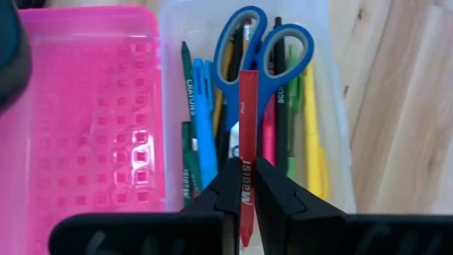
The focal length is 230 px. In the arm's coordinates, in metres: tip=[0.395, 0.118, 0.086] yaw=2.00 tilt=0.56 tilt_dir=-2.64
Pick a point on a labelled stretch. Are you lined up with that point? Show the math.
Labelled stretch: at (247, 150)
Spot straight below the gripper: (245, 173)
Error right in the picture ≈ -0.001 m
Error up in the picture ≈ 0.007 m
Picture right, in the arm's axes = (cos(yaw), sin(yaw)) = (cos(2.00), sin(2.00)) = (-0.416, 0.909)
Picture up, in the arm's axes = (-sin(yaw), cos(yaw)) = (-0.909, -0.416)
Move = error right * picture right + error up * picture up = -0.001 * (-0.416, 0.909) + 0.007 * (-0.909, -0.416) = (-0.006, -0.004) m
Target = tip + move = (0.395, 0.118) + (-0.006, -0.004) = (0.389, 0.114) m
Length of the move = sqrt((-0.006)^2 + (-0.004)^2) = 0.007 m
Lined up (within 0.02 m)? 0.007 < 0.02, so yes
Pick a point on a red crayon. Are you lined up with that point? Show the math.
Red crayon: at (247, 106)
Spot straight below the gripper: (245, 173)
Error right in the picture ≈ 0.000 m
Error up in the picture ≈ 0.023 m
Picture right, in the arm's axes = (cos(yaw), sin(yaw)) = (cos(2.00), sin(2.00)) = (-0.416, 0.909)
Picture up, in the arm's axes = (-sin(yaw), cos(yaw)) = (-0.909, -0.416)
Move = error right * picture right + error up * picture up = 0.000 * (-0.416, 0.909) + 0.023 * (-0.909, -0.416) = (-0.021, -0.010) m
Target = tip + move = (0.395, 0.118) + (-0.021, -0.010) = (0.374, 0.108) m
Length of the move = sqrt((-0.021)^2 + (-0.010)^2) = 0.023 m
Lined up (within 0.02 m)? 0.023 >= 0.02, so no
